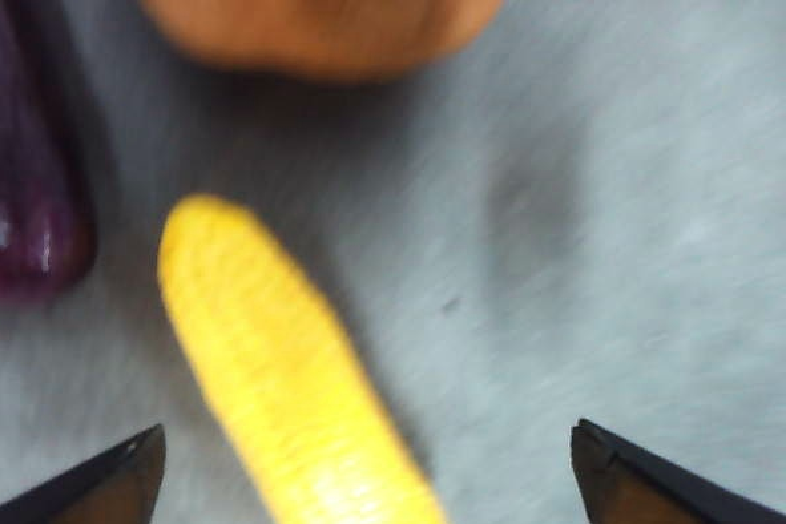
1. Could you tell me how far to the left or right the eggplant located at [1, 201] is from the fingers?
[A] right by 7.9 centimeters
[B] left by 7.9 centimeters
B
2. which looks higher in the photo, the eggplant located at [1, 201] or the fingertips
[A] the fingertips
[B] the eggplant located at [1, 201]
B
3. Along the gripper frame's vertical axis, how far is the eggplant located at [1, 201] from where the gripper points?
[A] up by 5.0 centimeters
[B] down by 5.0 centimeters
A
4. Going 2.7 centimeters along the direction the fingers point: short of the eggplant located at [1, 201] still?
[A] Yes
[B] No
B
